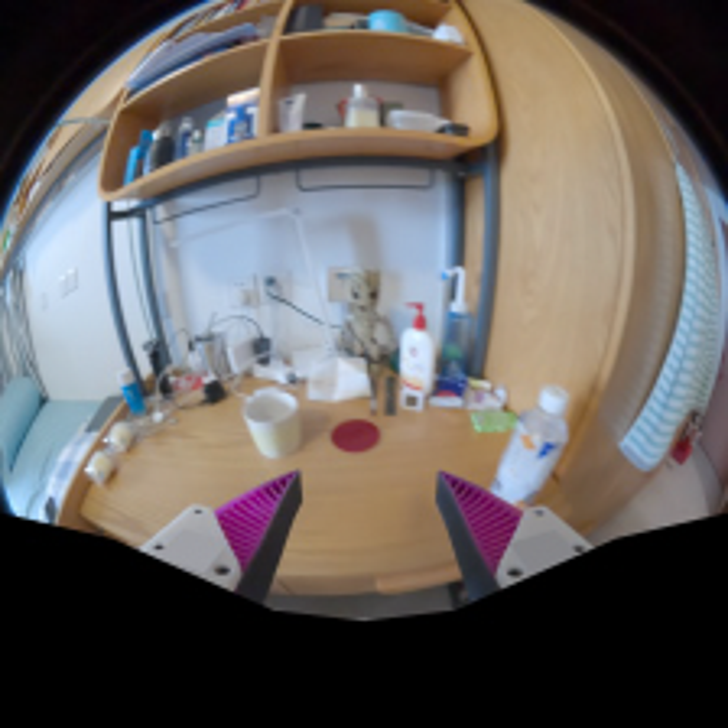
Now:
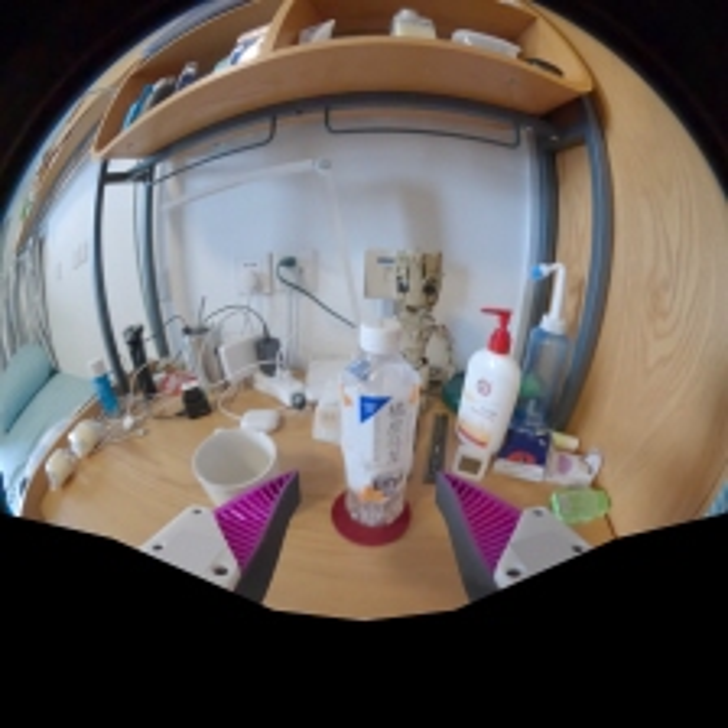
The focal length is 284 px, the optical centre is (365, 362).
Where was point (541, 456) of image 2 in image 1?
[459, 392]
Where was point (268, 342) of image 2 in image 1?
[262, 341]
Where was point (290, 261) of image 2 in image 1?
[271, 280]
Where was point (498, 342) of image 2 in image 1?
[419, 322]
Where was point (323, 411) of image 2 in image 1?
[314, 379]
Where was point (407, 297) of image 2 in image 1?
[359, 301]
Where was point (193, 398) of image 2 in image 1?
[212, 388]
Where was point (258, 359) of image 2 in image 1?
[256, 354]
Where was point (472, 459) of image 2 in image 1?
[412, 397]
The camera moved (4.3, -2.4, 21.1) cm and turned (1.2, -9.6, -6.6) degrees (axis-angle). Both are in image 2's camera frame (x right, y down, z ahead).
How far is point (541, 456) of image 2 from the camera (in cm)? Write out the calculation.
Match in image 1: (459, 392)
Lens distortion: too large to triangulate
Estimated depth ≈ 30.8 cm
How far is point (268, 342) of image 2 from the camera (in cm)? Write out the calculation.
Match in image 1: (262, 341)
Lens distortion: small
Corrected for the turn = (262, 341) rotated by (-1.2, 9.6, 6.6) degrees = (316, 339)
Parallax in x = 316 − 268 = 48 px
Pixels from centre = 316 − 365 = -49 px
Depth = (focal length × move right − pixels from centre × move ahead) ÷ parallax = (284 × 4.3 − (-49) × 21.1) ÷ 48 = (1221.2 − (-1033.9)) ÷ 48 = 2255.1 ÷ 48 = 47.0 cm
